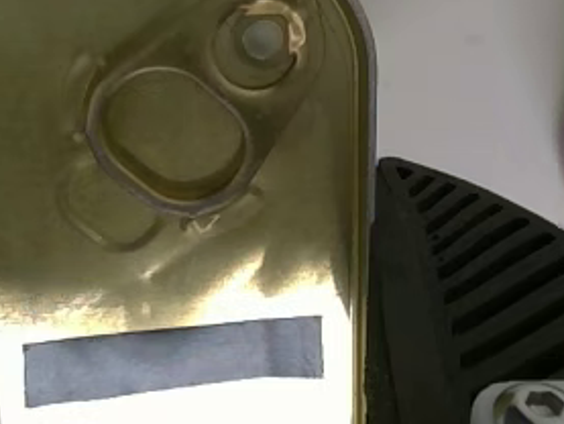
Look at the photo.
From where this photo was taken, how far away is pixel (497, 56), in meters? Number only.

0.182

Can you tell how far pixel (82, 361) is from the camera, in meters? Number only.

0.103

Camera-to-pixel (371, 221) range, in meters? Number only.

0.106

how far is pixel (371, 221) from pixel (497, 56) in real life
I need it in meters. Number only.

0.093

